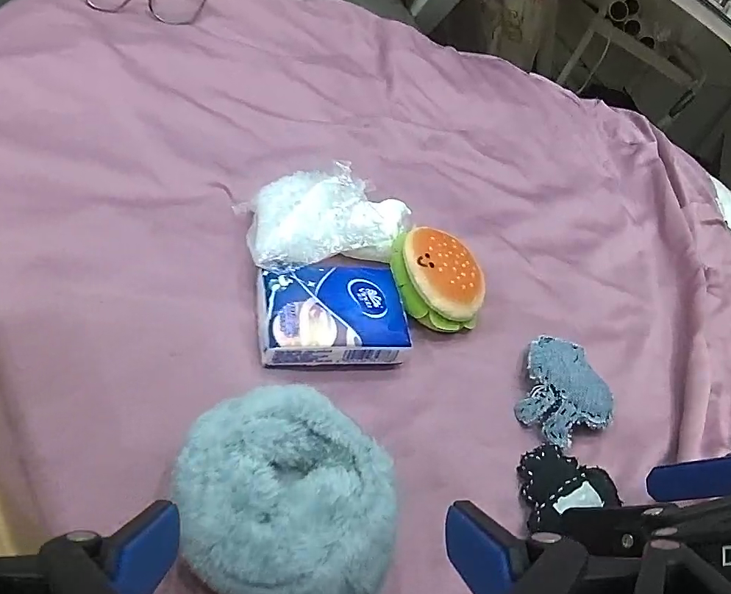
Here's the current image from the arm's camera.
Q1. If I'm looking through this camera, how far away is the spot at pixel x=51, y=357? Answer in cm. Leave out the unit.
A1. 23.0

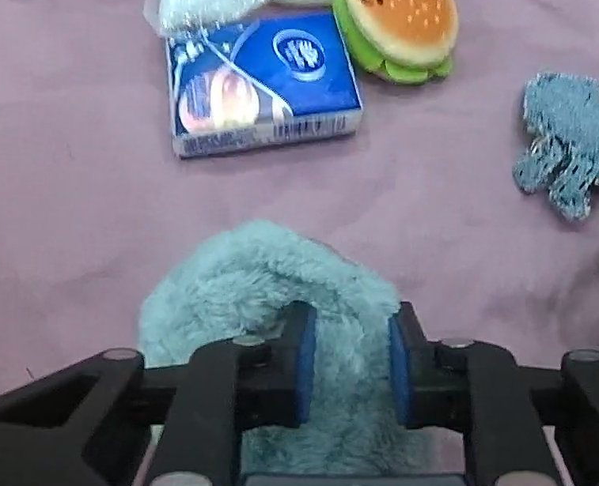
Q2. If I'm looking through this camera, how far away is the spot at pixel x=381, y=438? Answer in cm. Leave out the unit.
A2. 13.9

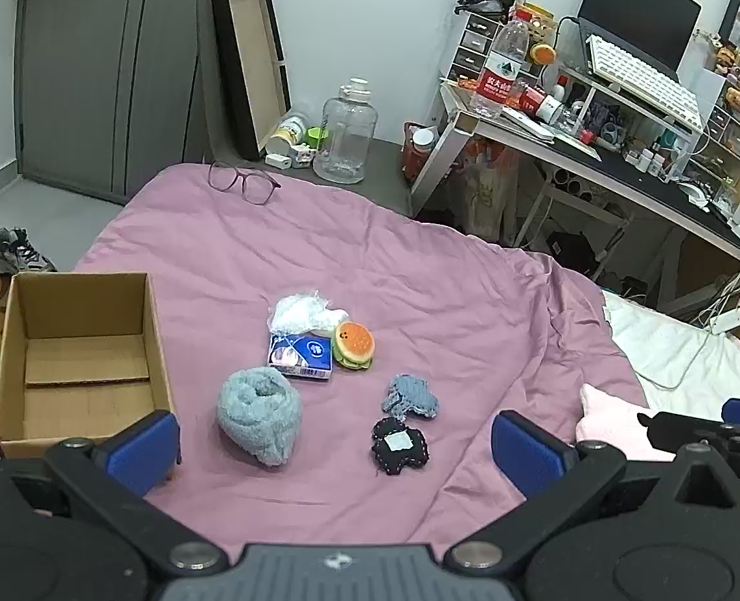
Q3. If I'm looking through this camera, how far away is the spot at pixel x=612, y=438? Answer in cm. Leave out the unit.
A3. 53.6

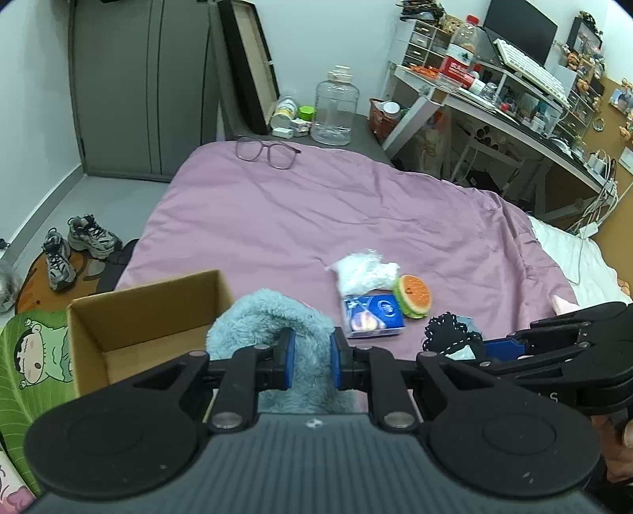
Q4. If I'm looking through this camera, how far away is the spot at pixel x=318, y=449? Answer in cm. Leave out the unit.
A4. 5.1

